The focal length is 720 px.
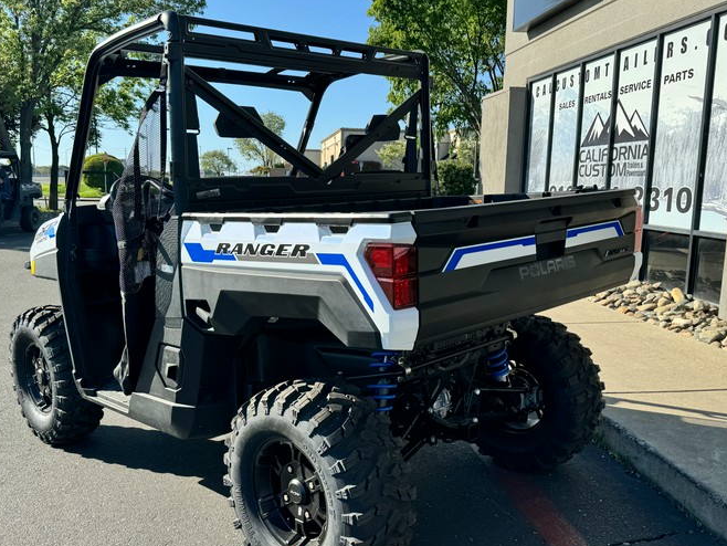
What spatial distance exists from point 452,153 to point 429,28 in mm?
6308

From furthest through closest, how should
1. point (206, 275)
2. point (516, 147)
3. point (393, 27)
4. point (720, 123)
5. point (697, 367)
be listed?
1. point (393, 27)
2. point (516, 147)
3. point (720, 123)
4. point (697, 367)
5. point (206, 275)

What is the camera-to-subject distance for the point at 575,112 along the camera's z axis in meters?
11.2

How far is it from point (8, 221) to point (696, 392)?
18219mm

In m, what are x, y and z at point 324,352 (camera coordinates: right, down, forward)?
(-0.18, 0.36, 3.25)

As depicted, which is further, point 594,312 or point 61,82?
point 61,82

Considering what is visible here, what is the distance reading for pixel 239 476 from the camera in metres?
3.04

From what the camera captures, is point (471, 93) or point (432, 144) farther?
point (471, 93)

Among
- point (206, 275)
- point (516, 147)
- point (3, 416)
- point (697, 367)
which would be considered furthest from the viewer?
point (516, 147)

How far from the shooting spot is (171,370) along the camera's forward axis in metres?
3.36

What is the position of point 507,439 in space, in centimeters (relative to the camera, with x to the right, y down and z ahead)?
(83, 96, 413)

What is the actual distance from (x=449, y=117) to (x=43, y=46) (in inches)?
559

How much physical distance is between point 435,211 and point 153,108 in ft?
5.14

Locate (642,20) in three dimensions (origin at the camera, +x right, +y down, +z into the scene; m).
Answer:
(3.58, -3.23, 9.41)

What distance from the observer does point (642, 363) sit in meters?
6.06

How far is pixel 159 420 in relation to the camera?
3.39m

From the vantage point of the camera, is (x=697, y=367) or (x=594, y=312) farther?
(x=594, y=312)

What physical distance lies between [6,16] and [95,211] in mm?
23468

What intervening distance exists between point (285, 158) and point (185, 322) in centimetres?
105

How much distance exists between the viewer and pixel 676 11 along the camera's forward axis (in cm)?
870

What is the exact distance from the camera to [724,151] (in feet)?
26.0

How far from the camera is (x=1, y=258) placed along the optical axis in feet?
46.1

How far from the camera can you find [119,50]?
3680 mm
